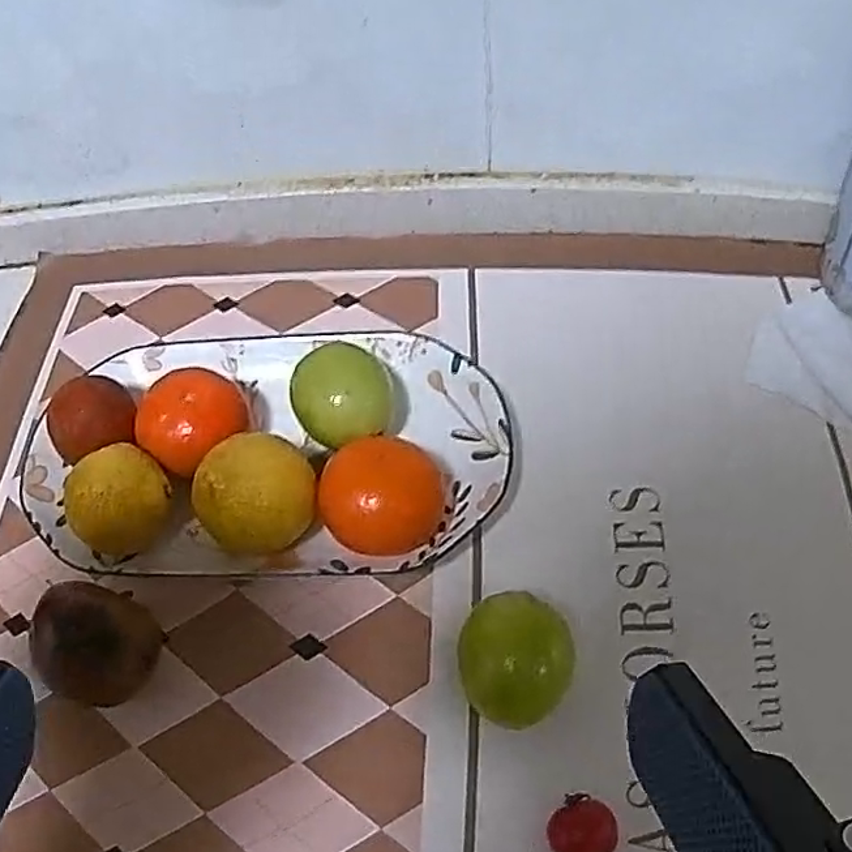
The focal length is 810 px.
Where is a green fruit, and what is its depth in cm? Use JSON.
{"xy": [517, 655], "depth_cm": 33.6}
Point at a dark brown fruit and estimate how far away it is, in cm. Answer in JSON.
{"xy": [97, 641], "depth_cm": 35.2}
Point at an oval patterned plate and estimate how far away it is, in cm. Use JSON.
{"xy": [486, 411], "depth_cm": 43.9}
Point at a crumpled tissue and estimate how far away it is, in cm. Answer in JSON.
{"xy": [835, 358], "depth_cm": 44.1}
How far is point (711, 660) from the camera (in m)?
0.363
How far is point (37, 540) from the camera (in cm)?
45.5
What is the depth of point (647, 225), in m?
0.529
